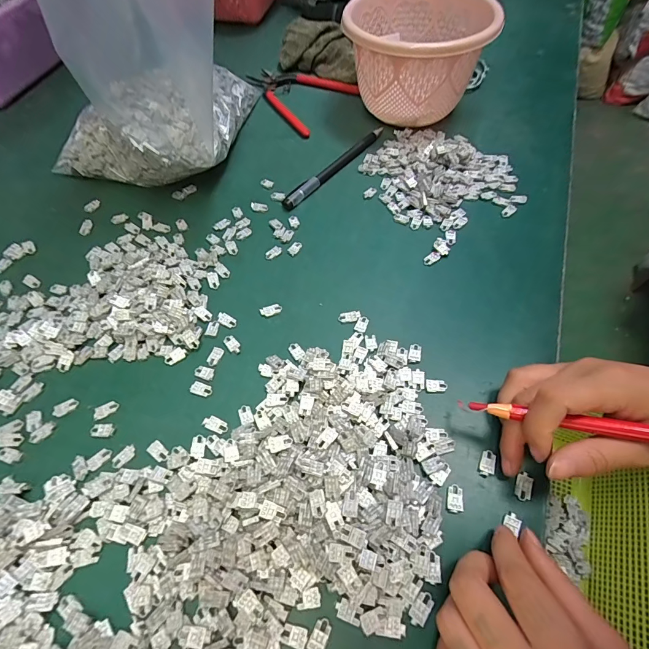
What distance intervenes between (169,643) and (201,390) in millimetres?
135

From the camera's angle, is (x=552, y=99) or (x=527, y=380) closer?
(x=527, y=380)

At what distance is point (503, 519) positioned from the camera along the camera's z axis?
0.196 meters

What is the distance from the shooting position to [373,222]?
0.333m

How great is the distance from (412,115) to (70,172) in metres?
0.362

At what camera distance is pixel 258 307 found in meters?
0.284

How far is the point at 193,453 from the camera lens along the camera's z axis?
0.730 ft

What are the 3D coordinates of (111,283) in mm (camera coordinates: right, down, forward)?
(-176, -33, 300)

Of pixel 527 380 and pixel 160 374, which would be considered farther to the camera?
pixel 160 374

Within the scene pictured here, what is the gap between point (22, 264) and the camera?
0.322 m

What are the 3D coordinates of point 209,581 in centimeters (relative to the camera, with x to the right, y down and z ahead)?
(-6.0, 13.4, 18.2)

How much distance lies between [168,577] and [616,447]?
24.3 cm

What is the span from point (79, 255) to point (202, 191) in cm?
12.7

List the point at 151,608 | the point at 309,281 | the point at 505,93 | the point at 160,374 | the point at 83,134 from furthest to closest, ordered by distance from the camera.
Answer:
the point at 505,93 > the point at 83,134 > the point at 309,281 > the point at 160,374 > the point at 151,608

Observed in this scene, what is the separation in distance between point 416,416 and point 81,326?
0.843 ft

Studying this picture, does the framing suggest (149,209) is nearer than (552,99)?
Yes

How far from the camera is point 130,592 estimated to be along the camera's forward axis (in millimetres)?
186

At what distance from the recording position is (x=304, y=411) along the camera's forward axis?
230mm

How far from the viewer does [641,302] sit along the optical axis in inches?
44.12

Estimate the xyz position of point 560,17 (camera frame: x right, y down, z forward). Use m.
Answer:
(0.355, -0.460, 0.552)

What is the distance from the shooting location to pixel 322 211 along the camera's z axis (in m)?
0.343

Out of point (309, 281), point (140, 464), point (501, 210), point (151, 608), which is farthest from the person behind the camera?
point (501, 210)

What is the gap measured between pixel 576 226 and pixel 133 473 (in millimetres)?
1713
